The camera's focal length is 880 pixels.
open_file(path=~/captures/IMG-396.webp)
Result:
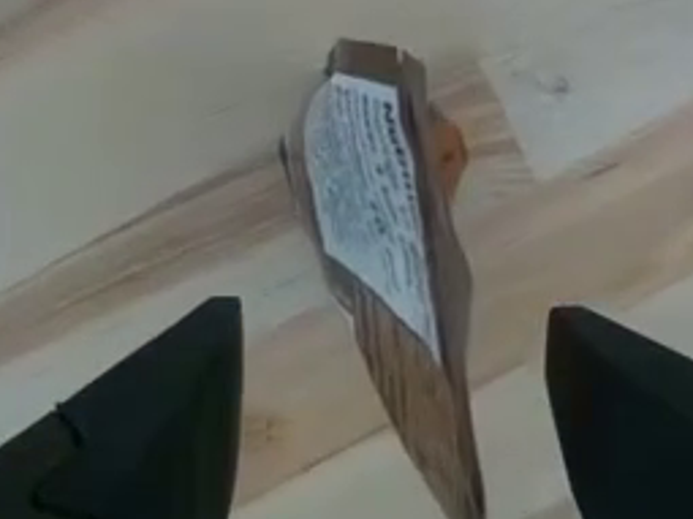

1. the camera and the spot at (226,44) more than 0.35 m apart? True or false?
false
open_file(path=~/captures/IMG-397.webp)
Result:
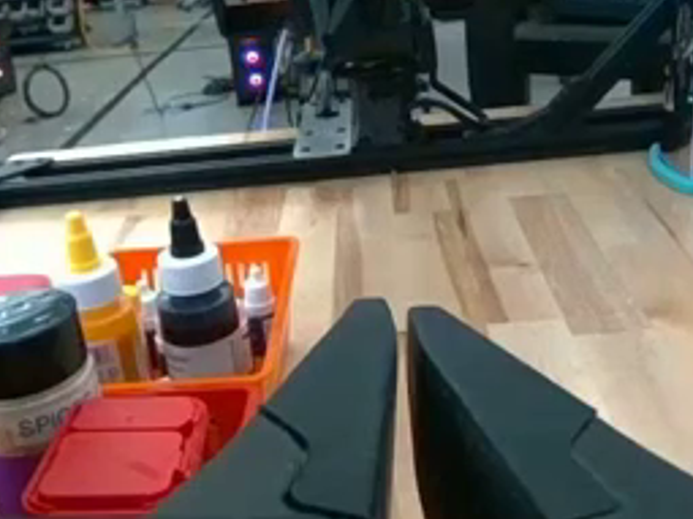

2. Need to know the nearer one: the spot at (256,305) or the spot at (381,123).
spot at (256,305)
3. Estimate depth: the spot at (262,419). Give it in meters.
0.075
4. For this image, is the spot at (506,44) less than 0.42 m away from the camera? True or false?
false
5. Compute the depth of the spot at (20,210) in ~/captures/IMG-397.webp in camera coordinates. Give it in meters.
0.711
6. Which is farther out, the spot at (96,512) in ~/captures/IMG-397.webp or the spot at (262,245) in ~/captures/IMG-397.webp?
spot at (262,245) in ~/captures/IMG-397.webp
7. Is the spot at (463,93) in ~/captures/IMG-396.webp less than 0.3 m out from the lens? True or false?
true
